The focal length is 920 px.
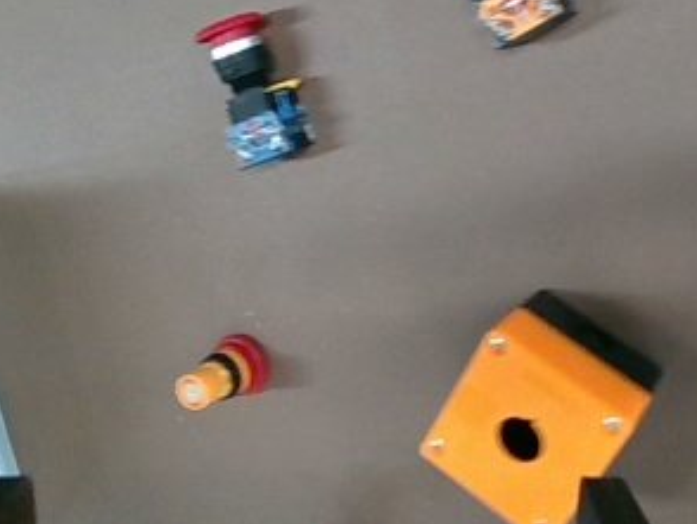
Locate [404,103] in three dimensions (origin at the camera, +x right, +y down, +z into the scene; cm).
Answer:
(2.9, -8.1, 46.3)

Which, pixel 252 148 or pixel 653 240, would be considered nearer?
pixel 653 240

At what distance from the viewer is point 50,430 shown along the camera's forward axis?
2.243 feet

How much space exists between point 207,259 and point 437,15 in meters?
0.21

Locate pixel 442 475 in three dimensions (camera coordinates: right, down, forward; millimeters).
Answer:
(52, 116, 512)

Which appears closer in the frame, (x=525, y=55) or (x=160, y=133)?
(x=525, y=55)

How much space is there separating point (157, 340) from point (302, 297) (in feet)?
0.41

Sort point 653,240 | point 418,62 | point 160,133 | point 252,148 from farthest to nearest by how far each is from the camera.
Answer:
point 160,133, point 252,148, point 418,62, point 653,240

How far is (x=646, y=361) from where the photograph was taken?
1.408ft

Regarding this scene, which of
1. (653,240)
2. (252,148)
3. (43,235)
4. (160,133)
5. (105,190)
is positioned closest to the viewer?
(653,240)

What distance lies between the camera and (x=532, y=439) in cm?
41.9

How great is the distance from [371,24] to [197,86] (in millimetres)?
122

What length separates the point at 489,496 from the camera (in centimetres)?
42.4

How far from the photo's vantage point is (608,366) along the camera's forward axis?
41.2cm

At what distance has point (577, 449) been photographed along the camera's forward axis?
1.293ft

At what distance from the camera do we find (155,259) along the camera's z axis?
583 mm

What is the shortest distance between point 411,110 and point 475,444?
16.7 cm

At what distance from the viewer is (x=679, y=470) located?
0.44 metres

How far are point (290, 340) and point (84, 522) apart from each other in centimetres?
26.0

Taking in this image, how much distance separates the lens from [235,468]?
594 mm

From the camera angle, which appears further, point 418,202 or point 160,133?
point 160,133

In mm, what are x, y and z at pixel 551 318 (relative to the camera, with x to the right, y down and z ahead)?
(95, 26, 431)

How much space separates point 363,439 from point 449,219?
0.480ft
